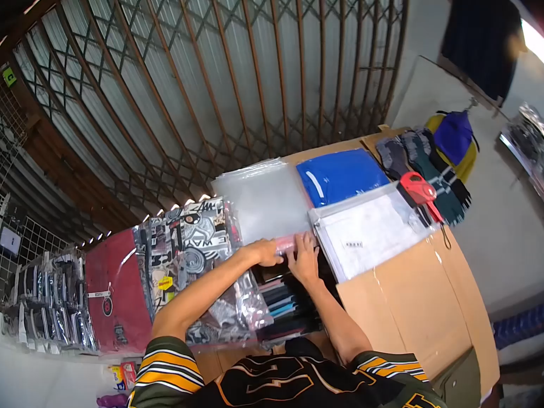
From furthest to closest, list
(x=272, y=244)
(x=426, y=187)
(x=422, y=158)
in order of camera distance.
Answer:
(x=422, y=158) > (x=426, y=187) > (x=272, y=244)

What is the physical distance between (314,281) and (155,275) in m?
0.446

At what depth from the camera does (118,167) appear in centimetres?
134.6

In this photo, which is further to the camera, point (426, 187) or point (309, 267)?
point (426, 187)

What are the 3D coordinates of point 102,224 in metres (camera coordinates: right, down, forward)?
(-1.763, 0.203, 1.751)

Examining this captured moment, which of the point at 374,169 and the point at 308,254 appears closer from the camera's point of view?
the point at 308,254

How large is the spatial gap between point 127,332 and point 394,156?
1.199 metres

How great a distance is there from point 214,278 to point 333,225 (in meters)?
0.405

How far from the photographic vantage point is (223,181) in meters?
0.928

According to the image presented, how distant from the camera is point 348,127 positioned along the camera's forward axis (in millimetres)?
1764

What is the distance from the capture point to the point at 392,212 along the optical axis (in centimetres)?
67.8

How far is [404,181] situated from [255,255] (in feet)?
1.976

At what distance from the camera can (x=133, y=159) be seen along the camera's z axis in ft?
4.361

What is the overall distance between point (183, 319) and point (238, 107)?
130.2 centimetres

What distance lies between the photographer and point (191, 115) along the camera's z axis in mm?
1270

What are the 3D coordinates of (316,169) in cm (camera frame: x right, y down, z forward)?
(19.2, -14.7, 91.3)

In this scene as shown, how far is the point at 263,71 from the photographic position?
4.175 ft

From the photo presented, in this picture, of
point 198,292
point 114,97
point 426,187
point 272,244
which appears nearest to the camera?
point 198,292

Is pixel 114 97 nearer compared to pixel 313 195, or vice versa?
pixel 313 195

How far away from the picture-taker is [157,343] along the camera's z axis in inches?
10.52

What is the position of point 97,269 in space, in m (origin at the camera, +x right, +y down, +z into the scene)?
(-0.523, 0.193, 0.473)

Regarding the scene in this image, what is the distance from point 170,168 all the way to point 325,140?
130.9cm

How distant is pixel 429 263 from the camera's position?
552 millimetres
